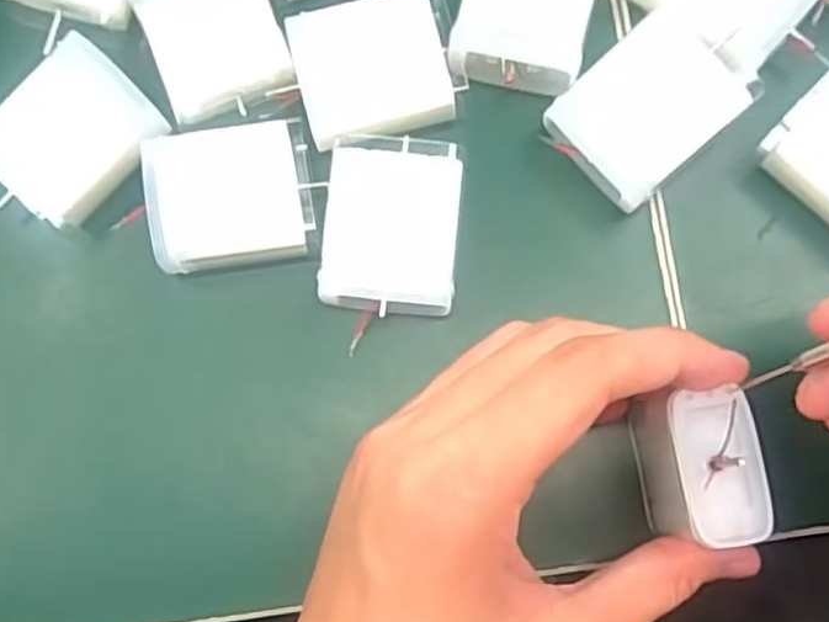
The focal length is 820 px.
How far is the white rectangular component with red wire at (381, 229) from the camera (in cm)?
25.7
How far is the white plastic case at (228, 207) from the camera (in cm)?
25.9
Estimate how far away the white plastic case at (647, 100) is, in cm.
25.3
